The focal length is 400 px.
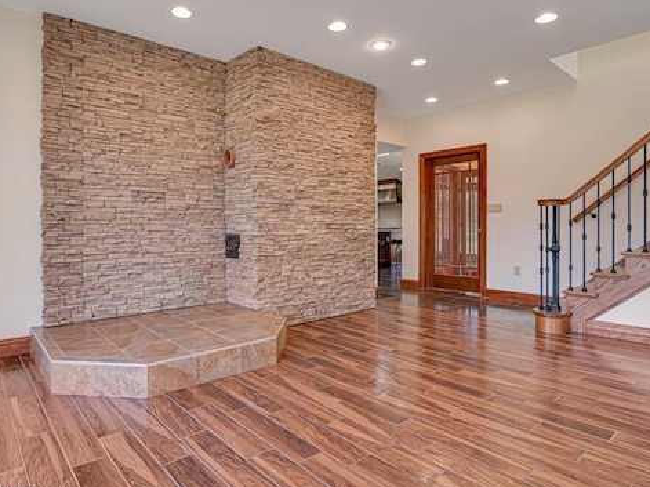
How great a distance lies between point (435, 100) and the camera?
5602mm

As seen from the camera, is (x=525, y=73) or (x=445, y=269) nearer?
(x=525, y=73)

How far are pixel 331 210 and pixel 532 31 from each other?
8.12 ft

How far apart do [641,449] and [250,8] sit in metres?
3.60

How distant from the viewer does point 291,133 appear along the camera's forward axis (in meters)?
4.04

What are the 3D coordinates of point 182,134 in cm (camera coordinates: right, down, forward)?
(-141, -108, 385)

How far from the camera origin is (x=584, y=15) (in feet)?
10.9

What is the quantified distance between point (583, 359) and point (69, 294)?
414 cm

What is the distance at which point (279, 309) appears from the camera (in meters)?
4.03

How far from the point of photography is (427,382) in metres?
2.74

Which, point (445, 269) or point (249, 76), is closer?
point (249, 76)

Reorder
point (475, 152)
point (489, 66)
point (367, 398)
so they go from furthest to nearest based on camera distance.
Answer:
point (475, 152), point (489, 66), point (367, 398)

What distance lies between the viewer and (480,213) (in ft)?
19.4

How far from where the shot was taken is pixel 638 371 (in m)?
3.03

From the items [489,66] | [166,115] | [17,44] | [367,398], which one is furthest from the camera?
[489,66]

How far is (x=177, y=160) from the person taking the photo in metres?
3.83

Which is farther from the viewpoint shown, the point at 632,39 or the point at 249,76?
the point at 632,39

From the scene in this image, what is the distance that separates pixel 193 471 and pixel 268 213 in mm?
2501

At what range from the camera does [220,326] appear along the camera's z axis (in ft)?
10.8

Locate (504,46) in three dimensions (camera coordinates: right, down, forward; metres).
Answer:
(1.70, -1.89, 3.89)

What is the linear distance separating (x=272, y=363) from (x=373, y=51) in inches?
120

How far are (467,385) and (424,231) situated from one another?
13.2ft

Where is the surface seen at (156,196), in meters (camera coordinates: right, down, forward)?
(-1.60, -0.45, 3.71)
